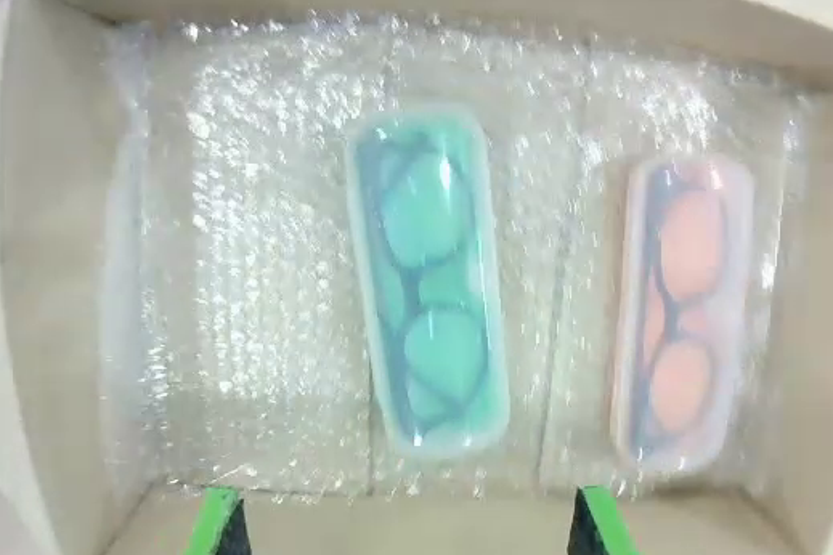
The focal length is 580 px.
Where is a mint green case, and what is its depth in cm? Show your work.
Location: (429, 299)
Edge pixels: (411, 111), (444, 456)
Span in the image = sqrt((444 - 411)^2 + (456 - 111)^2) = 347 px
Real span: about 16.9 cm
Distance from the camera = focal length * real span / span in the image = 580 * 16.9 / 347 = 28.2 cm
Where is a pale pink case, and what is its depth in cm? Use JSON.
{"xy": [682, 332], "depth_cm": 26.7}
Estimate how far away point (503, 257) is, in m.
0.271
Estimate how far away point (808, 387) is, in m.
0.257
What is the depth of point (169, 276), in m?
0.263
